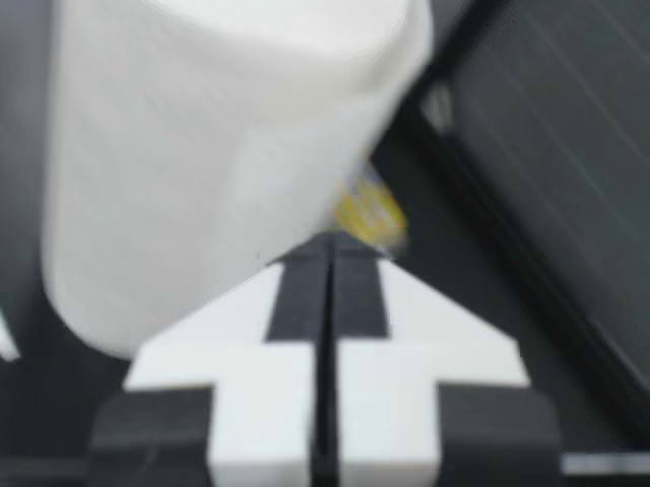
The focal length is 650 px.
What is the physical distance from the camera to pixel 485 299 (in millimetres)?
556

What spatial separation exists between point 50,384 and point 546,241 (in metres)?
0.440

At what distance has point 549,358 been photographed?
0.549 meters

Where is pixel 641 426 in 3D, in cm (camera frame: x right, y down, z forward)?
(26.6, 14.5, 53.7)

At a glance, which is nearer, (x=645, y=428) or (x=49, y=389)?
(x=49, y=389)

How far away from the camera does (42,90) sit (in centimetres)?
49.2

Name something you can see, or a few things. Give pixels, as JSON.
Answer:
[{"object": "roll", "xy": [204, 152]}]

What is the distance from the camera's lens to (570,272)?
598mm

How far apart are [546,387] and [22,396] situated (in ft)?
1.288

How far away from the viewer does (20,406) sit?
0.375 m

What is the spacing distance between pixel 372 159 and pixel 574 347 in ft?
0.796

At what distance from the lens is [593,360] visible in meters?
0.560

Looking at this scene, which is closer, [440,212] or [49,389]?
[49,389]

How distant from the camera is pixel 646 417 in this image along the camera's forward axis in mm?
540

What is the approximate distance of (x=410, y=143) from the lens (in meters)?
0.619

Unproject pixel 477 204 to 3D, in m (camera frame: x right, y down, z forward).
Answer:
(0.145, -0.045, 0.603)

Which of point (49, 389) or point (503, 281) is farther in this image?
point (503, 281)

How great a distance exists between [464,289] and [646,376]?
180mm
